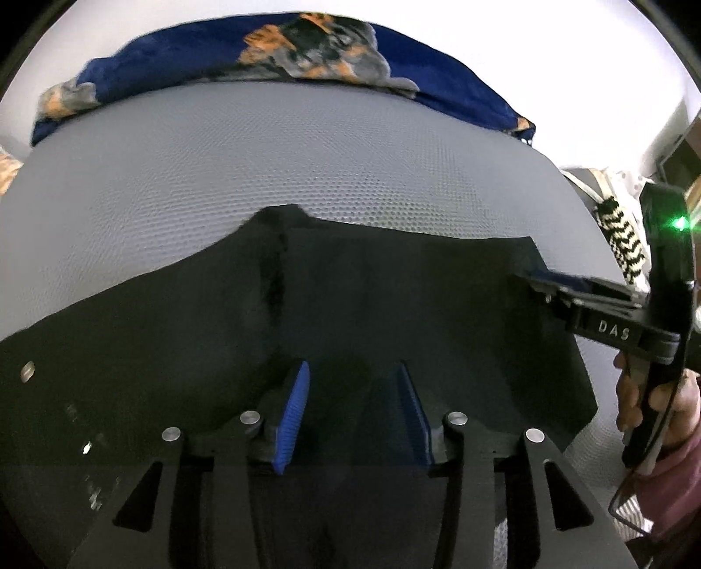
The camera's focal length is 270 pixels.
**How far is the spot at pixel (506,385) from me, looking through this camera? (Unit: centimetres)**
16.1 centimetres

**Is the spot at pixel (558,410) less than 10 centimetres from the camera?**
no

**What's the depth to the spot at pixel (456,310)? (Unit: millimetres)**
176 millimetres

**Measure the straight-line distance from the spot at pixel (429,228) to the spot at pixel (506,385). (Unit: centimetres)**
14.4 centimetres

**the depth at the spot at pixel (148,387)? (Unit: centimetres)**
10.8 centimetres

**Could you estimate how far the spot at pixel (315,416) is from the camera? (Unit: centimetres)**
12.7 centimetres

